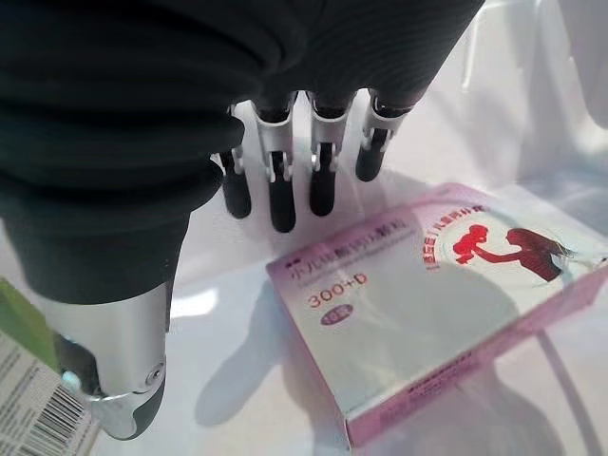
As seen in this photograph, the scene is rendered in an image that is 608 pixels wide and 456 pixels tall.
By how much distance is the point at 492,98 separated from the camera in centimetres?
16.5

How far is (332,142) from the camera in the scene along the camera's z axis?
12.0 centimetres

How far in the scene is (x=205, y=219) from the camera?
171mm
